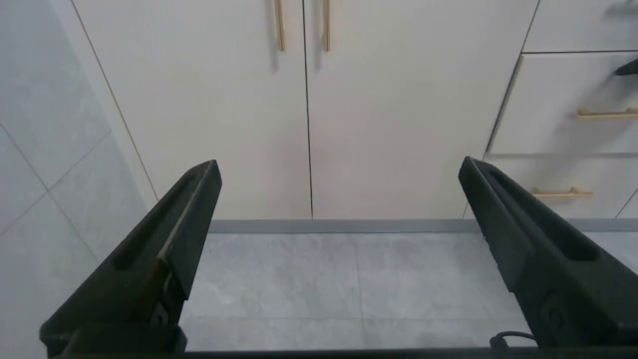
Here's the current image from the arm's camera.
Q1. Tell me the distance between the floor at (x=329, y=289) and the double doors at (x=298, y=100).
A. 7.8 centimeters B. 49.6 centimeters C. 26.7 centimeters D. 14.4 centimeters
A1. B

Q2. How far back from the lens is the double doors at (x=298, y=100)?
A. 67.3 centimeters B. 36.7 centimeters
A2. A

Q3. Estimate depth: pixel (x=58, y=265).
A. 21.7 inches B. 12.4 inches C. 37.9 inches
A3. A

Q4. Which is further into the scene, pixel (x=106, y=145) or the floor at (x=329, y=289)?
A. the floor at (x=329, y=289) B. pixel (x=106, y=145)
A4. A

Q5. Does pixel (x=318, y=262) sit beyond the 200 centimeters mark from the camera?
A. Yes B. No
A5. B

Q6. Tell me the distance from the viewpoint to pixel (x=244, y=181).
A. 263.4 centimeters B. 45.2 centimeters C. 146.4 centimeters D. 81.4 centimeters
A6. D

